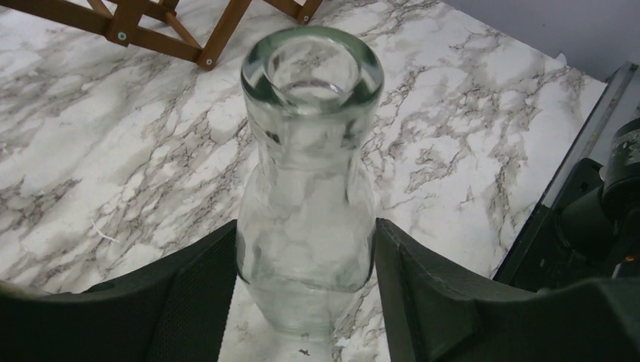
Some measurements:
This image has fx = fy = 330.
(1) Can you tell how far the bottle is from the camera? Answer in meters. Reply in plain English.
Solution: The photo places the bottle at a depth of 0.099 metres.
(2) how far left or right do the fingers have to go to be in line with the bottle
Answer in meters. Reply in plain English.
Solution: The arm's lateral step to align the jaws with the bottle is 0.006 metres to the right.
